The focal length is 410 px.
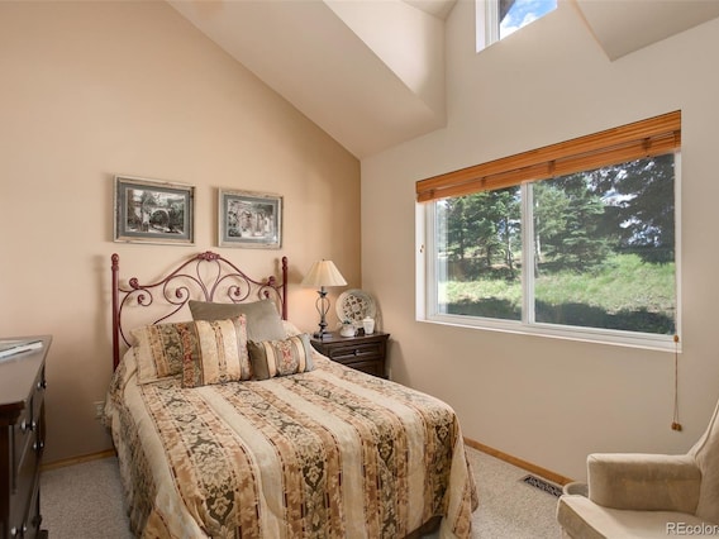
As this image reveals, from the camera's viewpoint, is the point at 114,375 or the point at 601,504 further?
the point at 114,375

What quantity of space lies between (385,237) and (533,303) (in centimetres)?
144

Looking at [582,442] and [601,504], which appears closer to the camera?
[601,504]

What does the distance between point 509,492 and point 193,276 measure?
2592mm

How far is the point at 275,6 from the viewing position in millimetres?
2765

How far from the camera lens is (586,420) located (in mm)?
2372

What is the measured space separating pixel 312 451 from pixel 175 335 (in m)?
1.42

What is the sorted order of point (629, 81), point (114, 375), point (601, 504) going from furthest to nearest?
point (114, 375), point (629, 81), point (601, 504)

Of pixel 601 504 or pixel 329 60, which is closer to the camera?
pixel 601 504

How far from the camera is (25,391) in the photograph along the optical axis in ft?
3.66

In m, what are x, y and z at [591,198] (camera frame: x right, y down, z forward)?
(1.38, -0.43, 2.48)

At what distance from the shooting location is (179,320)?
303 cm

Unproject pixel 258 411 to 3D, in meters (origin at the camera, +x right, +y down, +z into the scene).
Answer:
(-0.47, 0.66, 1.87)

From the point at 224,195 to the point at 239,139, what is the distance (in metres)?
0.50

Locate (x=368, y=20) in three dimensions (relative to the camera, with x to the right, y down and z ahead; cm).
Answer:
(6, -171, 280)

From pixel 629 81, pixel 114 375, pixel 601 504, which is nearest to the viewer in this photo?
pixel 601 504

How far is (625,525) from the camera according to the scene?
1428 millimetres

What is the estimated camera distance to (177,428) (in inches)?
64.9

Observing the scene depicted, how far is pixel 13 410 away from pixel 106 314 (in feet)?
6.43

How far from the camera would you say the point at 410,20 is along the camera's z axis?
3006mm

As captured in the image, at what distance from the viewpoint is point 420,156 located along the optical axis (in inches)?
134

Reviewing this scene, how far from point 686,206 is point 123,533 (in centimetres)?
318

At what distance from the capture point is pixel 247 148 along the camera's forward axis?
11.1 ft
